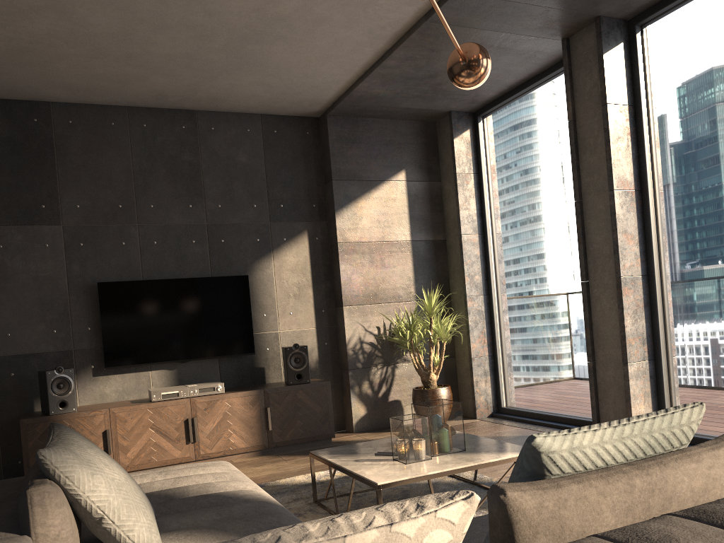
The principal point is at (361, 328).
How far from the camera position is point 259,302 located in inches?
227

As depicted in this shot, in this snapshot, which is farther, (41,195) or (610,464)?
(41,195)

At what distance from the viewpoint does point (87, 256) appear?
5187 millimetres

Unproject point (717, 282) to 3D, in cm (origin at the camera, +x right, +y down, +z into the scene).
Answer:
(227, -30, 399)

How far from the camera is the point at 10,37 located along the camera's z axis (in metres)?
4.01

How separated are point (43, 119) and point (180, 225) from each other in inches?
52.7

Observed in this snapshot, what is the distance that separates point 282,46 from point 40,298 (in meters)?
2.75

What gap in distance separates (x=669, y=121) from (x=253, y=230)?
3.48m

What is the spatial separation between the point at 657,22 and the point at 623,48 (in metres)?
0.25

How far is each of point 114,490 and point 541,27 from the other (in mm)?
4158

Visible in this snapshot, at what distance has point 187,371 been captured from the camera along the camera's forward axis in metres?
5.49

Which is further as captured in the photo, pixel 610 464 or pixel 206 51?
pixel 206 51

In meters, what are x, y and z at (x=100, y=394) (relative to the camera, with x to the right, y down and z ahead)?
(-2.18, 0.55, 5.20)

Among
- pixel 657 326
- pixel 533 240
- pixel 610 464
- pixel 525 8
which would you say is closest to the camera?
pixel 610 464

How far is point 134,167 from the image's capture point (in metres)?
5.35

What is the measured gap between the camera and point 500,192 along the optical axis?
5.93m

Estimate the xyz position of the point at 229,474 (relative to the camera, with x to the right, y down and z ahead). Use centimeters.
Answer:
(-65, 71, 304)

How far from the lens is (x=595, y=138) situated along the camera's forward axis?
4.46 m

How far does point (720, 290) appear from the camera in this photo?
3971 millimetres

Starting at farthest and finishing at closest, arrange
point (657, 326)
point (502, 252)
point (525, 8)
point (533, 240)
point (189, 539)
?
1. point (502, 252)
2. point (533, 240)
3. point (657, 326)
4. point (525, 8)
5. point (189, 539)

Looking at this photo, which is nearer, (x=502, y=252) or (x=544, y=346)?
(x=544, y=346)

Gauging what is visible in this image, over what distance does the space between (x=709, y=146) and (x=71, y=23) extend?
4.09 metres

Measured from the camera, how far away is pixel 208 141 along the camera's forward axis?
561 centimetres
